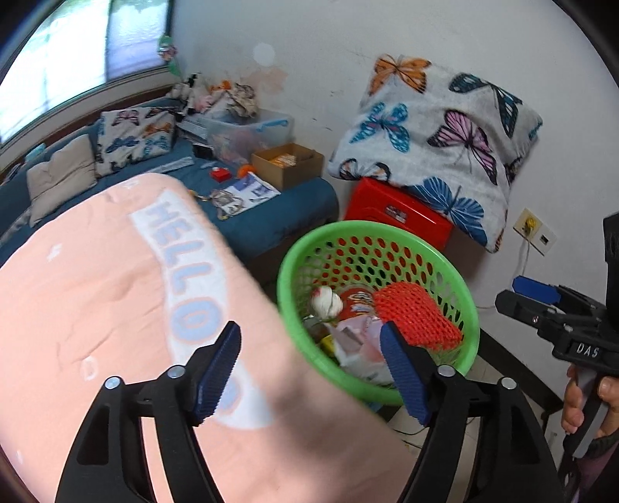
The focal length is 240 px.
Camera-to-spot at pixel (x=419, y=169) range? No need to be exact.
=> 52 cm
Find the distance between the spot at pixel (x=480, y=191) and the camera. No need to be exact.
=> 46 cm
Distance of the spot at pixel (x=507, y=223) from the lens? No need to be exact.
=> 59 cm
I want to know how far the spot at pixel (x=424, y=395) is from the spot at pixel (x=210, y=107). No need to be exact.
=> 164 cm
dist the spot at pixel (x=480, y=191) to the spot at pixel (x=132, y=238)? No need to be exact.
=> 72 cm
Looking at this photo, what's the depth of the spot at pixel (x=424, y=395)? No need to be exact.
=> 6 cm
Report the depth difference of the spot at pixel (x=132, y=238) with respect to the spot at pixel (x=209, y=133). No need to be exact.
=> -77 cm
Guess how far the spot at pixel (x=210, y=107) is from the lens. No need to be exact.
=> 117 cm
